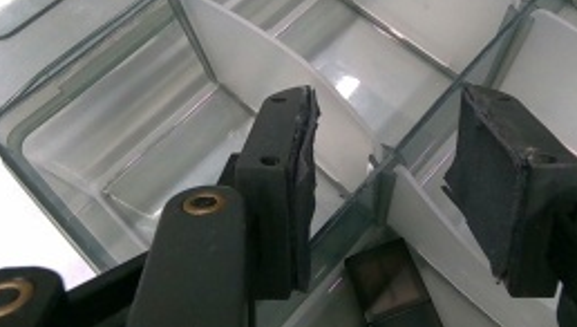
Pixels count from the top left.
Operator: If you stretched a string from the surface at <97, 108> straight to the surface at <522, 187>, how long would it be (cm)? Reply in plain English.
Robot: The real-world distance between the surface at <97, 108> and the surface at <522, 187> is approximately 12.7 centimeters.
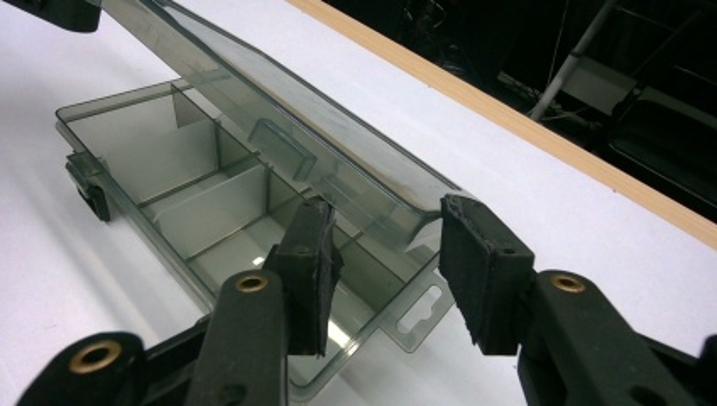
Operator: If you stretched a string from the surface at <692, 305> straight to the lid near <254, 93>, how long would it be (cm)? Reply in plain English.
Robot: The real-world distance between the surface at <692, 305> and the lid near <254, 93> is approximately 31.2 centimeters.
